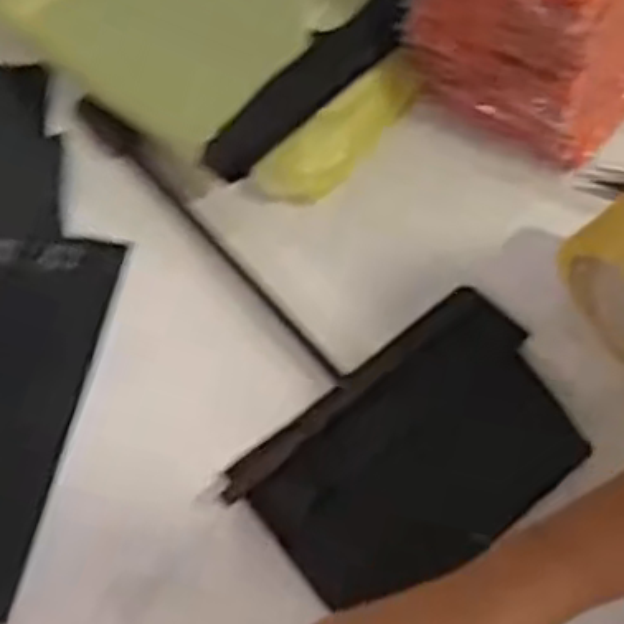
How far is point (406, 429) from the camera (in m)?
0.533
